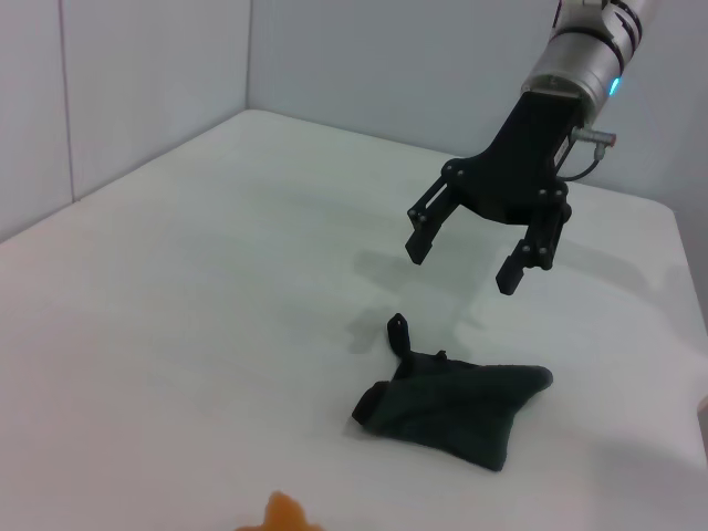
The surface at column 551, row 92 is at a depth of 487 mm.
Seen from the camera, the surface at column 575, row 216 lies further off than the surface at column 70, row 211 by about 167 mm.
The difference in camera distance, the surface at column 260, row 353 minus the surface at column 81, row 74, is -121 mm.
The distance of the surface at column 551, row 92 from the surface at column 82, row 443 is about 390 mm.
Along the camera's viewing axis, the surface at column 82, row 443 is 404 mm out.
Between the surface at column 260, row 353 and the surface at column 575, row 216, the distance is 477 mm.
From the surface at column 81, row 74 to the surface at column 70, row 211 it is 127 mm.
